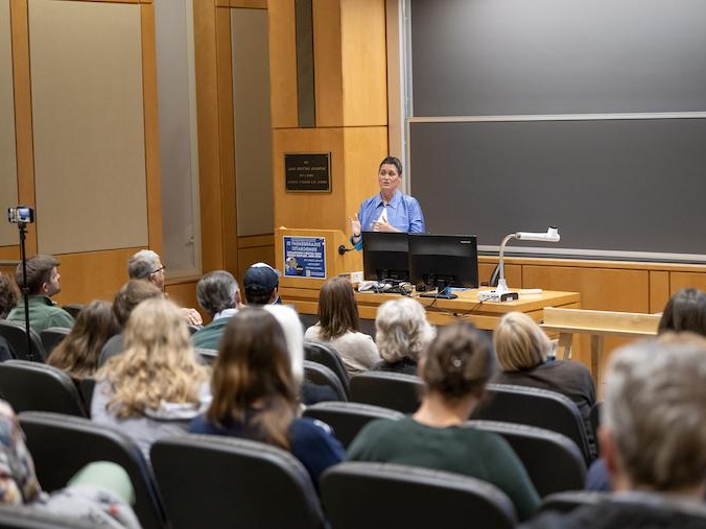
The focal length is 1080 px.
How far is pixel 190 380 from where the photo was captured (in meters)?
3.18

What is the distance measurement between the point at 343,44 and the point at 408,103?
2.77 feet

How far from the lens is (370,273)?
7287mm

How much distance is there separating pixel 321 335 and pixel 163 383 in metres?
1.82

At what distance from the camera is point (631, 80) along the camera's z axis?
25.9 feet

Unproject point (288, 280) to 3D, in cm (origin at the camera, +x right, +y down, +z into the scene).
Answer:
(-51, 12, 861)

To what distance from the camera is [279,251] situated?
885cm

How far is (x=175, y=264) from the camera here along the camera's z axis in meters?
10.2

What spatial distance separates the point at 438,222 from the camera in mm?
8977

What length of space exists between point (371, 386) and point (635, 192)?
4.70m

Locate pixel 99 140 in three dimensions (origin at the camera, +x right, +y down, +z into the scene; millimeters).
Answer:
(-2076, -1019, 8853)

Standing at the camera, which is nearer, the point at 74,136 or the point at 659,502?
the point at 659,502

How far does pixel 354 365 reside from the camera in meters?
4.86

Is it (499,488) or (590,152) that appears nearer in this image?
(499,488)

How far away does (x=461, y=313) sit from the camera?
6.92m

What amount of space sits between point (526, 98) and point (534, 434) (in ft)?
19.6

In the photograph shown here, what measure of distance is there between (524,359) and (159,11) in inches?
277

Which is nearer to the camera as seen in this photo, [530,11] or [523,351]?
[523,351]

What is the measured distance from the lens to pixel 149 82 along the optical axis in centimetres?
917

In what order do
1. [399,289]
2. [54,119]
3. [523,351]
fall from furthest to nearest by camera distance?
[54,119], [399,289], [523,351]

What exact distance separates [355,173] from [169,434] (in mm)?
5853

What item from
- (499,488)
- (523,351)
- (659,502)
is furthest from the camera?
(523,351)

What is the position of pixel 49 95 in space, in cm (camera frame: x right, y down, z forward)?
(-238, -133, 848)
